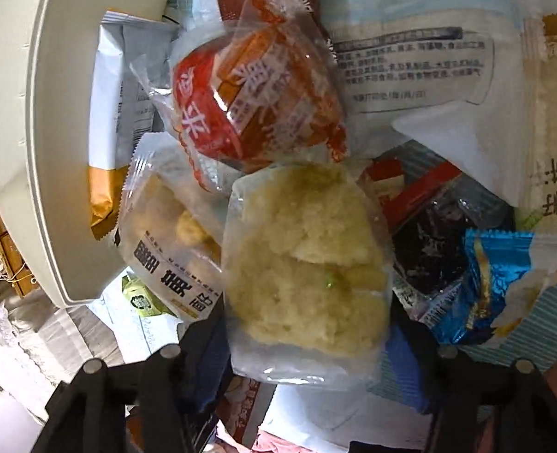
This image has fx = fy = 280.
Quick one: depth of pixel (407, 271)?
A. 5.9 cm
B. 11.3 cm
B
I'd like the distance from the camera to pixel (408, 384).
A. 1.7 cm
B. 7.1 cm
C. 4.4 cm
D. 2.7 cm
B
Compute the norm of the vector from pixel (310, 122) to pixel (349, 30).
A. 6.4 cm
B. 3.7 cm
B
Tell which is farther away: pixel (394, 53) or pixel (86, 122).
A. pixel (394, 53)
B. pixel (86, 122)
B
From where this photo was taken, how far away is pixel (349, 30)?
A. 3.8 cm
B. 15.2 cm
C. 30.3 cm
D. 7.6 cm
D
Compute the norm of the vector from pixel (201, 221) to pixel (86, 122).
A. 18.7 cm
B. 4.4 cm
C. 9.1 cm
C
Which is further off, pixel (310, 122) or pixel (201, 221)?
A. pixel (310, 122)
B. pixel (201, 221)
B
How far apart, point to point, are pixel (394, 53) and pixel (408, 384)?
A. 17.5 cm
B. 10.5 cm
B
